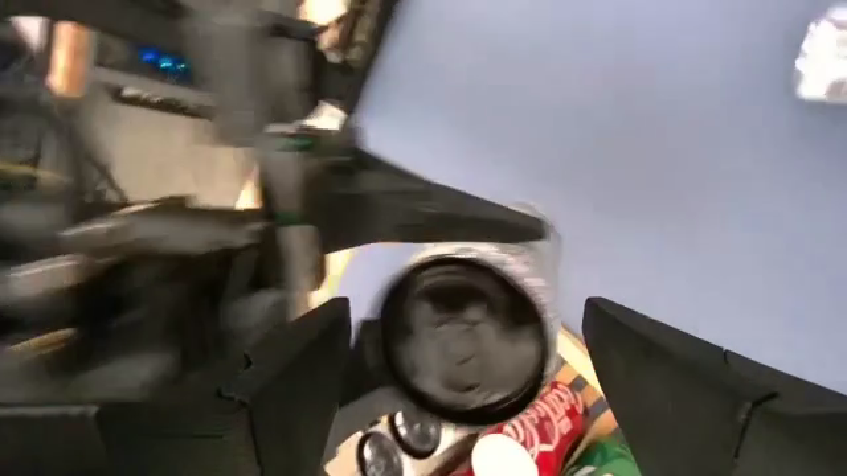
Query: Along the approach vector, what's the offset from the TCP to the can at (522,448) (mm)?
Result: 145 mm
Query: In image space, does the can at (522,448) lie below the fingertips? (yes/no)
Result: yes
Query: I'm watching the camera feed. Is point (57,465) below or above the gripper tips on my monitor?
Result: below
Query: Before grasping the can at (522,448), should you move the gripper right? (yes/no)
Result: yes
